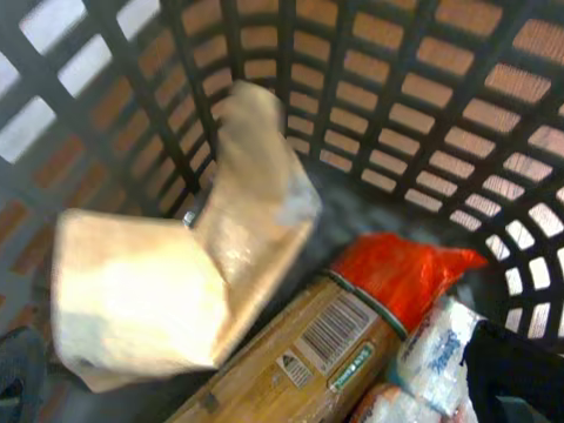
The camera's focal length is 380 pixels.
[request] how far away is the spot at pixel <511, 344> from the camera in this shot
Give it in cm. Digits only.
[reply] 8.2
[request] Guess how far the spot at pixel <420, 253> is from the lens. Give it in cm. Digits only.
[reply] 23.4
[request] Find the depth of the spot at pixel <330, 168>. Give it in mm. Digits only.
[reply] 302
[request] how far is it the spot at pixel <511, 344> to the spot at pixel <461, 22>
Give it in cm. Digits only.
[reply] 13.9
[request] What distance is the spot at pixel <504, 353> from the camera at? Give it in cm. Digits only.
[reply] 8.3
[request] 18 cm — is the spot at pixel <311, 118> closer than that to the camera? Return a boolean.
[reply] False
